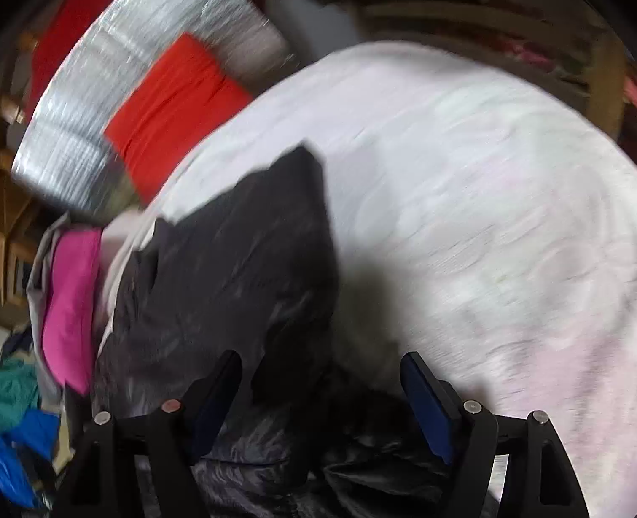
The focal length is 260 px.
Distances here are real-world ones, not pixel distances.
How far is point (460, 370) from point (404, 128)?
192 millimetres

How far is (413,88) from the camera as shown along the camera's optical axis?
8.66 inches

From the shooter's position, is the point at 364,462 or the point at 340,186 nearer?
the point at 364,462

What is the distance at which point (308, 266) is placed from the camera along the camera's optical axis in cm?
12.8

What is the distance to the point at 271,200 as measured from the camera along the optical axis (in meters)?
0.156

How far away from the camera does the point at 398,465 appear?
7.7 cm

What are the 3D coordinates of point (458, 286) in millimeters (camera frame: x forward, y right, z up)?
(126, 76, -13)

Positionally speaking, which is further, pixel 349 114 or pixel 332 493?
pixel 349 114

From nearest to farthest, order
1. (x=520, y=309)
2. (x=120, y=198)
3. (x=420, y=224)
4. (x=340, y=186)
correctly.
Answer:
(x=520, y=309), (x=420, y=224), (x=340, y=186), (x=120, y=198)

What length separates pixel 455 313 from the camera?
0.395 feet

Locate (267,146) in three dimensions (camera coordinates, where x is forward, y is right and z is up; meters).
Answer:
(0.302, -0.063, 0.143)

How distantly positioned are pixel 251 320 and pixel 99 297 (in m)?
0.538

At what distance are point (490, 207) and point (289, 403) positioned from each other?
15.5 centimetres

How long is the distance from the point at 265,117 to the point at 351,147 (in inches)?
8.57

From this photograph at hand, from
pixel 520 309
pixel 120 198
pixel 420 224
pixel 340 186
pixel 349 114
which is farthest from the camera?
pixel 120 198

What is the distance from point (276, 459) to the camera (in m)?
0.083

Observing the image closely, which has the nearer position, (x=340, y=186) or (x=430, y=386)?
(x=430, y=386)

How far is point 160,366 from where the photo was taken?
0.179m

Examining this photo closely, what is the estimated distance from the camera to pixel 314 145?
248mm

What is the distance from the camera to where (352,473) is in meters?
0.081

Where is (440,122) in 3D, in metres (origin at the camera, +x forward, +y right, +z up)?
(0.181, 0.103, 0.118)

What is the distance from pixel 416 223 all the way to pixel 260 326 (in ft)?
0.365

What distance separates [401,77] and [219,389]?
1.095 feet
